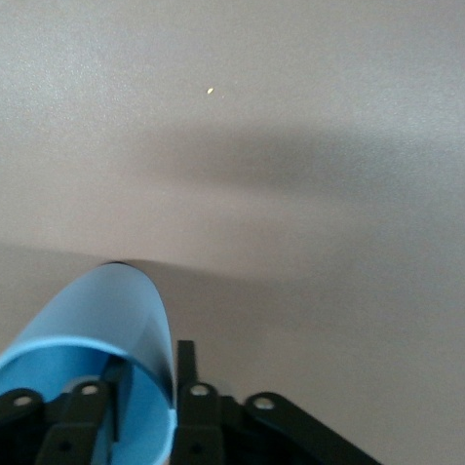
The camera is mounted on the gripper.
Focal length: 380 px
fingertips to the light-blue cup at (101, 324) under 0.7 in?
no
